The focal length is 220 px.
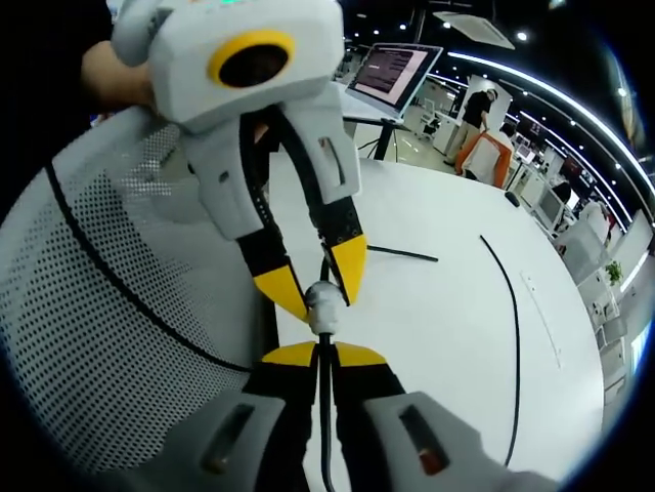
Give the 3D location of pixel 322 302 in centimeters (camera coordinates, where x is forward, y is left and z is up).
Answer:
(12.3, 0.3, -3.1)

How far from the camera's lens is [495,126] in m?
2.12

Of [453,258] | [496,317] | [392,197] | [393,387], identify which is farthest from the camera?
[392,197]

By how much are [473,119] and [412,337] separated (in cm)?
366.4

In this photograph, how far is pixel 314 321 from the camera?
0.12 meters

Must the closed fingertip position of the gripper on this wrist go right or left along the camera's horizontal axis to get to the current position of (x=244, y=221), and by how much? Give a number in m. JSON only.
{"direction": "left", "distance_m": 0.045}

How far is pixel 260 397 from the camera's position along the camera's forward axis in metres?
0.06

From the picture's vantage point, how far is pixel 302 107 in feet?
0.28

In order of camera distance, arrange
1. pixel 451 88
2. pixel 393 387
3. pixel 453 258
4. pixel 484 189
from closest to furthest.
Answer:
pixel 393 387 < pixel 453 258 < pixel 484 189 < pixel 451 88

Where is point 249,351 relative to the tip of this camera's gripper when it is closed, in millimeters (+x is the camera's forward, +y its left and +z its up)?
(87, 93, -53)

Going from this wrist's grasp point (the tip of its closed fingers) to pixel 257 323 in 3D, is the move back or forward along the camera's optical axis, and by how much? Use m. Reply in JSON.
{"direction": "forward", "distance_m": 0.113}

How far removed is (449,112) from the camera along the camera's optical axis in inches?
153.11

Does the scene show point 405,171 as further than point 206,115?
Yes

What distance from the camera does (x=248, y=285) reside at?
0.26 m

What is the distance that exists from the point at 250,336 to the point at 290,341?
4.8cm

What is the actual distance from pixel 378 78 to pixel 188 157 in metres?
0.66

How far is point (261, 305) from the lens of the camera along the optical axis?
0.840ft

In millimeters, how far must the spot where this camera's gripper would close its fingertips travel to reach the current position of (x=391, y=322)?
160

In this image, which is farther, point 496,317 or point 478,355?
point 496,317

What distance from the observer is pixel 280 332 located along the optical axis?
0.744 feet

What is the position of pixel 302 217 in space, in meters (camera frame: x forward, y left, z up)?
(0.364, 0.044, 0.053)

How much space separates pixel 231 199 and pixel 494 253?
552 mm

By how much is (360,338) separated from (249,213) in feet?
0.67

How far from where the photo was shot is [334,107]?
3.51 inches

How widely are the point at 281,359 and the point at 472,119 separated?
3.80 metres

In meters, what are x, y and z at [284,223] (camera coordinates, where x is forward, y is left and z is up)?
(0.345, 0.072, 0.040)

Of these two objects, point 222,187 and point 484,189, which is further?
point 484,189
